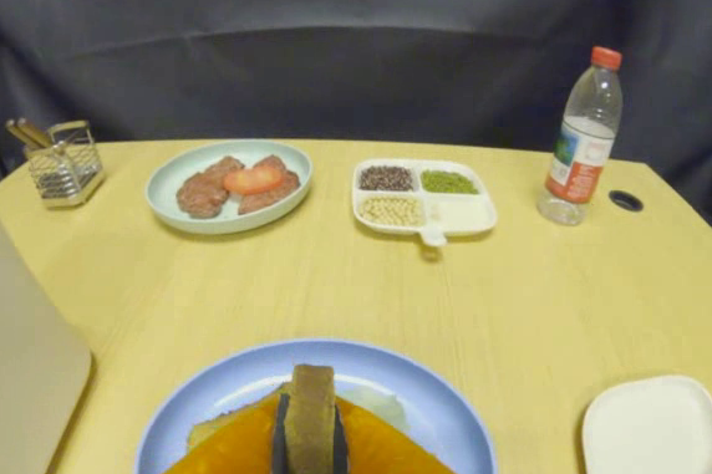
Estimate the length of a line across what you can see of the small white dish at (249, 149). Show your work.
Physical span ~ 21.1 cm
Edges: (147, 200), (311, 173)
Apparent span = sqrt((311 - 147)**2 + (200 - 173)**2) = 166 px
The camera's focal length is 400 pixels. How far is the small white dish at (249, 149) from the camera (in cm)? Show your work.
Distance from the camera = focal length * physical span / apparent span = 400 * 21.1 / 166 = 50.8 cm
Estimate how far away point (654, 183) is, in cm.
52.1
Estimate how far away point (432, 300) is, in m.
0.328
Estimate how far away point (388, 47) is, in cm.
63.0
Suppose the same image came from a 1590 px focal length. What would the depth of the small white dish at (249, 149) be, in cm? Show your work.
Distance from the camera = focal length * physical span / apparent span = 1590 * 21.1 / 166 = 202.1 cm
